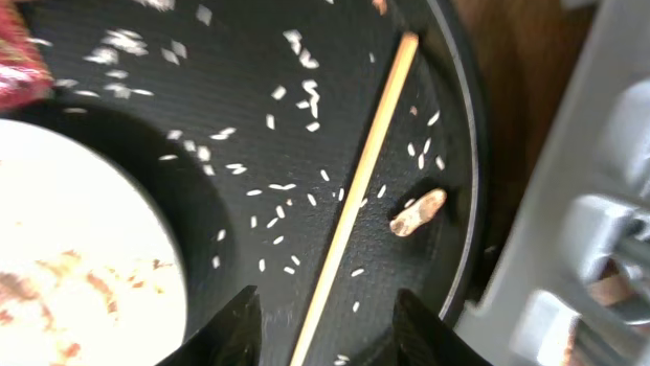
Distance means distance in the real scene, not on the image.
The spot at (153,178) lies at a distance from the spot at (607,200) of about 0.206 m.
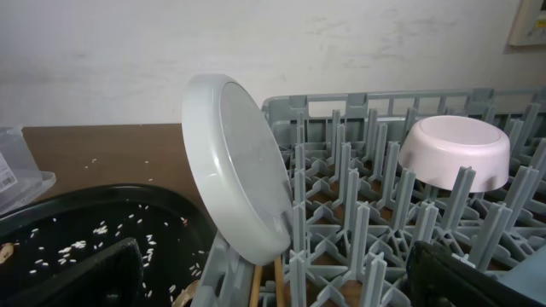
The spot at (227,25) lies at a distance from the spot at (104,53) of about 0.291 m.
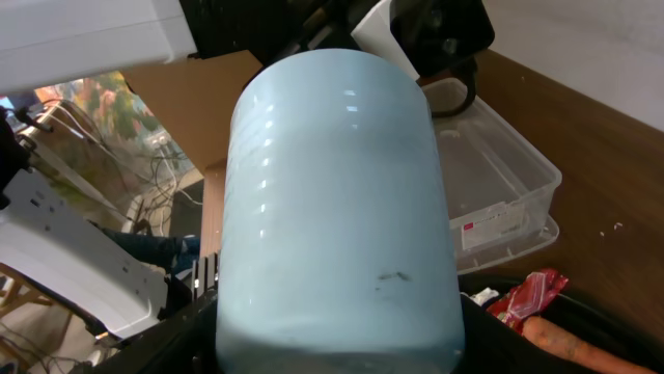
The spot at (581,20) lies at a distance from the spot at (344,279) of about 0.730 m.
